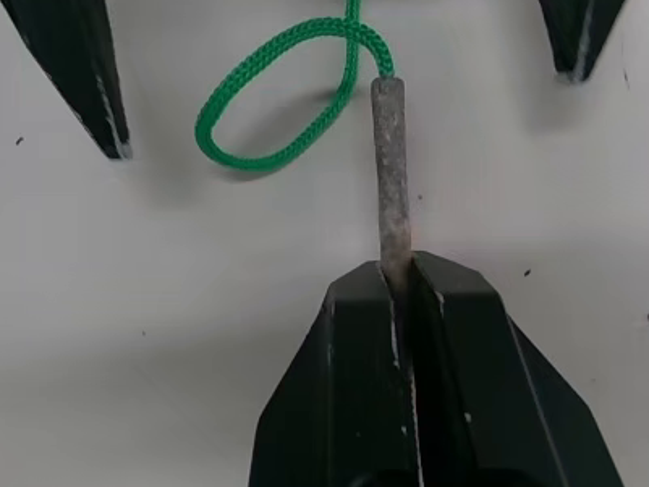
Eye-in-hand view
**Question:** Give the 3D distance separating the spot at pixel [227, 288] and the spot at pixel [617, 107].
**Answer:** about 0.083 m

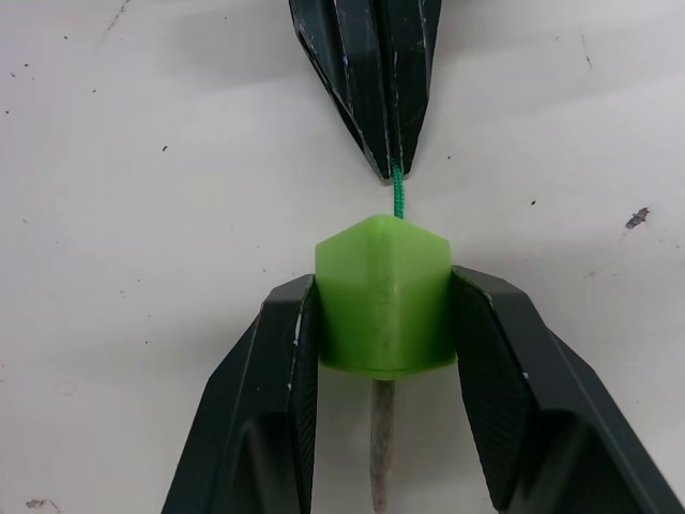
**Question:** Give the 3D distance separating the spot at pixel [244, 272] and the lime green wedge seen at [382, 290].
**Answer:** about 0.040 m

